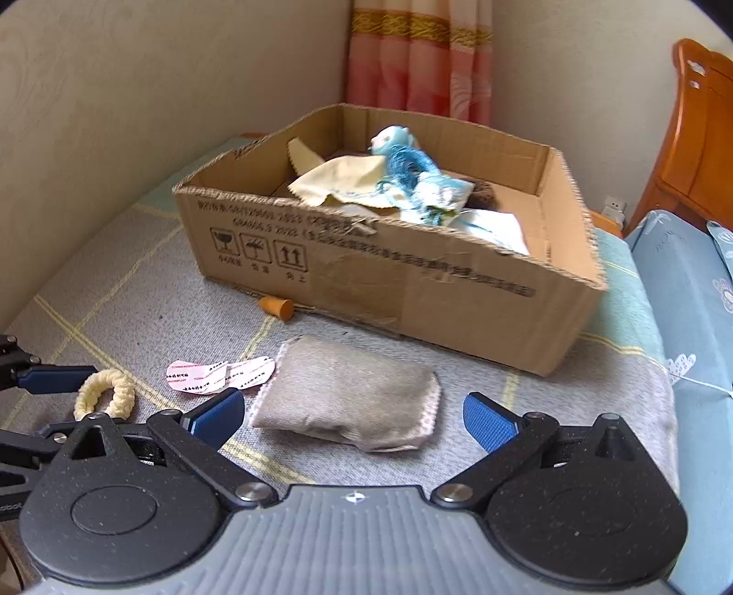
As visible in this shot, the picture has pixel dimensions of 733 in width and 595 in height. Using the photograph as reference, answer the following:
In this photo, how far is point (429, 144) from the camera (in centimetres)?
33.6

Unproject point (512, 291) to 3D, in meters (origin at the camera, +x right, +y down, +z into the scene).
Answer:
(0.073, -0.011, 0.148)

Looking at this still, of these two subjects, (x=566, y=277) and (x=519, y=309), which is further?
(x=519, y=309)

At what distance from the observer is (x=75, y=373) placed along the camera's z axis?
156 millimetres

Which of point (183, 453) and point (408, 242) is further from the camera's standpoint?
point (408, 242)

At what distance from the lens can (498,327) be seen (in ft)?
0.55

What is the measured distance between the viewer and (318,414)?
152mm

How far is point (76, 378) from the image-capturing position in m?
0.16

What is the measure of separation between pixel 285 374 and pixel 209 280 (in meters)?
0.11

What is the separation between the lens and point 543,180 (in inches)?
12.03

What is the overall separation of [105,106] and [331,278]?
0.33 m

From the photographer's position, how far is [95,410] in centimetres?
16.2

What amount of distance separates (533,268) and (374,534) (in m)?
0.13

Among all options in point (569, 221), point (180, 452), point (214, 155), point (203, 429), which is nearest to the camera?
point (180, 452)

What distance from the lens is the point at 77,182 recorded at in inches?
9.91

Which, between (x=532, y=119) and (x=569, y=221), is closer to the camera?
(x=569, y=221)

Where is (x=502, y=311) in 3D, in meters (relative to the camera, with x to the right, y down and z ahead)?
(0.073, -0.001, 0.159)

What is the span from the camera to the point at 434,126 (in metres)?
0.32

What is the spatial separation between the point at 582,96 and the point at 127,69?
3.813 feet

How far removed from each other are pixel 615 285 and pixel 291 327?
28.6 cm

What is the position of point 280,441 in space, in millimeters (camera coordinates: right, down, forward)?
(-38, 65, 163)

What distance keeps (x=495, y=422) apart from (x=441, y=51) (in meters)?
0.78

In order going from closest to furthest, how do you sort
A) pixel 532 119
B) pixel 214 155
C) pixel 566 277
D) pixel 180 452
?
pixel 180 452 < pixel 566 277 < pixel 214 155 < pixel 532 119
